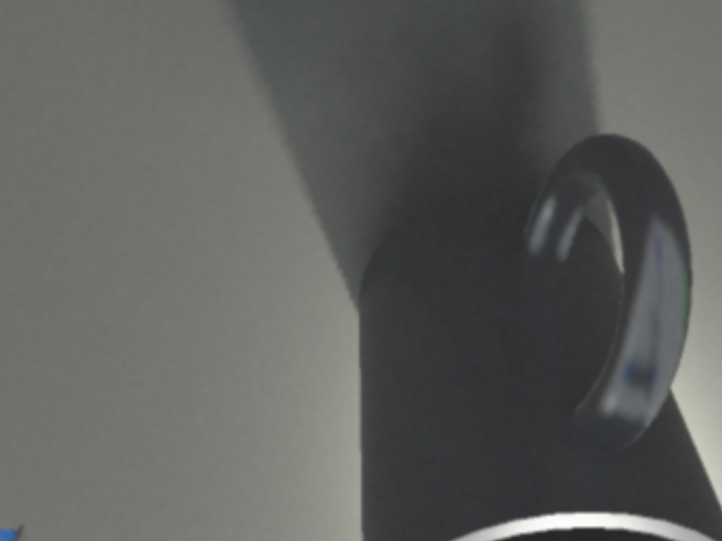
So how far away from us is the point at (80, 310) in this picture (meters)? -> 0.213 m
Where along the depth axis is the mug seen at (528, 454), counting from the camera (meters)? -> 0.132 m
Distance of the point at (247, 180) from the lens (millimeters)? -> 190 mm
